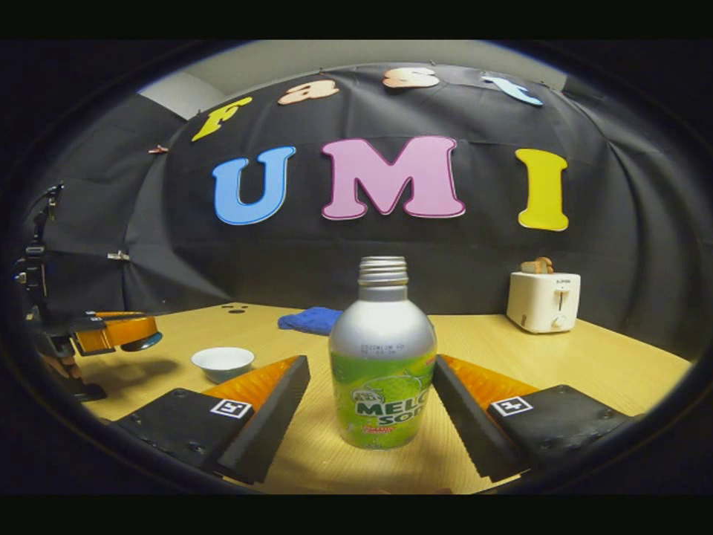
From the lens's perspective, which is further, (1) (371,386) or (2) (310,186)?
(2) (310,186)

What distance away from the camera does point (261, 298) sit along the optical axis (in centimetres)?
71.3

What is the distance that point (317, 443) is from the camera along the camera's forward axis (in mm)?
155

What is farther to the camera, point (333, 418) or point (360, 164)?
point (360, 164)

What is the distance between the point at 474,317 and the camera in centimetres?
58.3

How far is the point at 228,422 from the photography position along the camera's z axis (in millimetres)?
65

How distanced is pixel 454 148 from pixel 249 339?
0.709 metres

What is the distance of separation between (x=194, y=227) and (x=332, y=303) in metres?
0.584

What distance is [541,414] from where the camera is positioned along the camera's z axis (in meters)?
0.055

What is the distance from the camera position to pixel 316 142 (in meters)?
0.588

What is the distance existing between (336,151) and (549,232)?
638mm

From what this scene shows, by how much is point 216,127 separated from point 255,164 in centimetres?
34.5

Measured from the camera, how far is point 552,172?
44.3cm

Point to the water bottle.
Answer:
(382, 357)

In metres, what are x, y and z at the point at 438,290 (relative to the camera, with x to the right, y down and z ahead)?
(0.219, 0.068, 0.606)

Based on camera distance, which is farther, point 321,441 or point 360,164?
point 360,164

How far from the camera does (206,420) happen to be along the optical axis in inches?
2.46

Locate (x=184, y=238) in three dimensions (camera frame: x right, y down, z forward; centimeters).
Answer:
(-64.5, -12.6, 71.5)
